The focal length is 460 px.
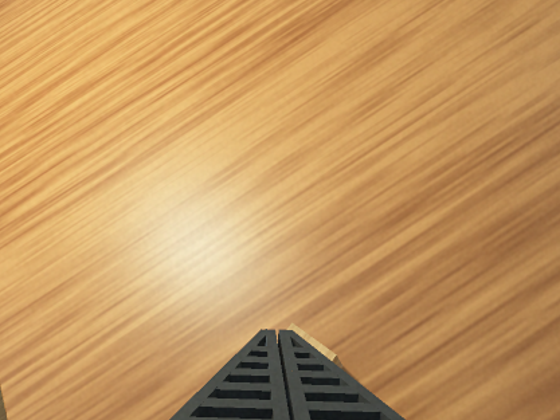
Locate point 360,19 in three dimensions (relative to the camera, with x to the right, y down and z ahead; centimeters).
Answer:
(5.7, -13.4, 34.0)

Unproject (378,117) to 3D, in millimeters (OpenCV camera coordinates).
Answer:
(60, -57, 293)

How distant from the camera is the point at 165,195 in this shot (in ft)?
0.994

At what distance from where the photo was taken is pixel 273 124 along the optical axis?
311mm

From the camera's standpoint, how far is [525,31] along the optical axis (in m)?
0.299

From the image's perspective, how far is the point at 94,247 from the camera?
29.5 cm

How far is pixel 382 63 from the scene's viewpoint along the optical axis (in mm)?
315

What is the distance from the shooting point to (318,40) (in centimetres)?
34.0

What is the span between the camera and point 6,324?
0.282 meters

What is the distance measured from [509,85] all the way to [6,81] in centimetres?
40.6

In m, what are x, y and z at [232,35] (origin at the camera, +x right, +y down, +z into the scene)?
(-0.037, -0.135, 0.366)

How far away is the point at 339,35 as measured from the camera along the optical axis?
337 millimetres

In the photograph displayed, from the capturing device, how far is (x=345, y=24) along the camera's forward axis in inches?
13.43

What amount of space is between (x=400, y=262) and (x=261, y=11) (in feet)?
0.778
